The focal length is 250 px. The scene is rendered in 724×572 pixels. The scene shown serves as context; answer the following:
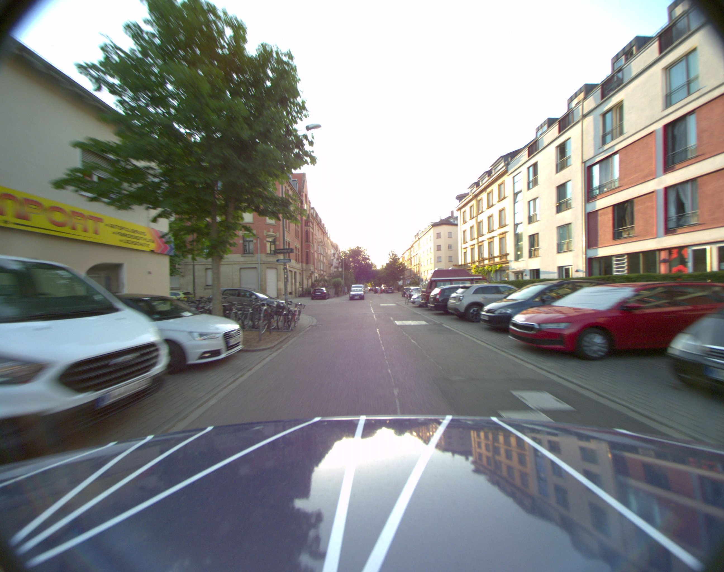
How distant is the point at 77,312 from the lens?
10.1ft

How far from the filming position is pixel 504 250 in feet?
104

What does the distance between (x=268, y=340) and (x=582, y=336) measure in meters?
7.66

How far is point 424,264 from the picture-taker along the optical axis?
73.1 meters

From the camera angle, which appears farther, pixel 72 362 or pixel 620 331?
pixel 620 331

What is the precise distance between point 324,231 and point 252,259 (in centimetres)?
3608

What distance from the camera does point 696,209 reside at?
13292mm

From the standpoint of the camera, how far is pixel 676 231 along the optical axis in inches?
550

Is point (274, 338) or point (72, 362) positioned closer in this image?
point (72, 362)

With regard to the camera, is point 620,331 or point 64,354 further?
point 620,331

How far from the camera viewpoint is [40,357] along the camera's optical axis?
7.27 ft

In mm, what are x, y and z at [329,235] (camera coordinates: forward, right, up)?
(72301, -9695, 15064)

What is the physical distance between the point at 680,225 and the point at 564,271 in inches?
322

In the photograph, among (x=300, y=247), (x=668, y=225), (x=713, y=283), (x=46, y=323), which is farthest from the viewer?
(x=300, y=247)

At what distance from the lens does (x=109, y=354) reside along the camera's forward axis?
2.66 metres

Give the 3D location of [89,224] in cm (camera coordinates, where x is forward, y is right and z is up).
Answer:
(841, -906, 212)

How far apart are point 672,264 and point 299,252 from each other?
36.8m

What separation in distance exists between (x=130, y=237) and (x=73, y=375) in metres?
10.4

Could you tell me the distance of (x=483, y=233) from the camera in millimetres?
36505

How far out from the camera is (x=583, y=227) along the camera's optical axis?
19806mm

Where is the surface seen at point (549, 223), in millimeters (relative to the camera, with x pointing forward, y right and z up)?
(23389, 17093, 5978)

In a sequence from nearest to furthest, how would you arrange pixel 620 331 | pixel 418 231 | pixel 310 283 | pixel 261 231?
pixel 620 331 → pixel 261 231 → pixel 310 283 → pixel 418 231

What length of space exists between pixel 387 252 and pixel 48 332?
60759mm
